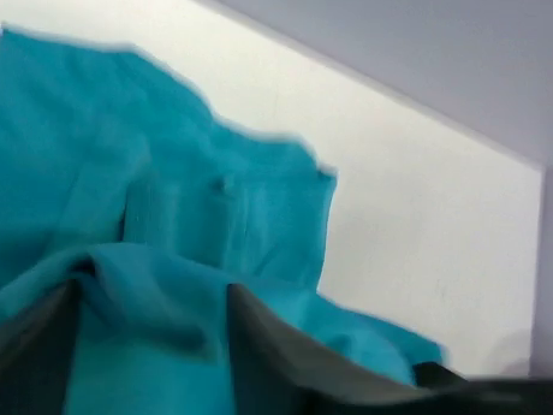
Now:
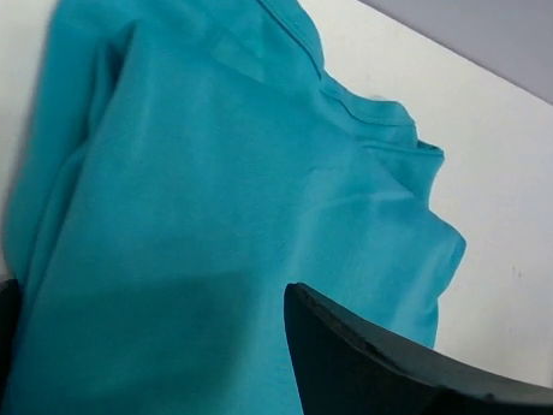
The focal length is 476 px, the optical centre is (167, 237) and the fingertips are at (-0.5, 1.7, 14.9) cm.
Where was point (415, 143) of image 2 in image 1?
[314, 173]
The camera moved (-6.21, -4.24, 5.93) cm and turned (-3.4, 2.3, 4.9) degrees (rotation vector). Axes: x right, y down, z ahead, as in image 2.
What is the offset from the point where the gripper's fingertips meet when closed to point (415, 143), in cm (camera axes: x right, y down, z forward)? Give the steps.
Same point in image 1: (314, 173)
Lens distortion: small
Without the rotation = (314, 173) rotated by (3.4, -2.3, -4.9) degrees = (288, 133)
Shift in x = 288 - 415 = -127 px
Pixels from centre = 288 - 167 = 121 px
Depth = (focal length * move right - pixels from centre * move ahead) / shift = (476 * (-6.21) - 121 * 5.93) / (-127) = (-2955.96 - 717.53) / (-127) = -3673.49 / (-127) = 28.9 cm
Right of the camera ~ 15.2 cm
Down from the camera ~ -5.8 cm
From the fingertips = (right, down, depth) - fingertips = (15.2, -5.8, 28.9) - (-0.5, 1.7, 14.9) = (15.7, -7.5, 14.0) cm
Is that point where the fingertips would close? no
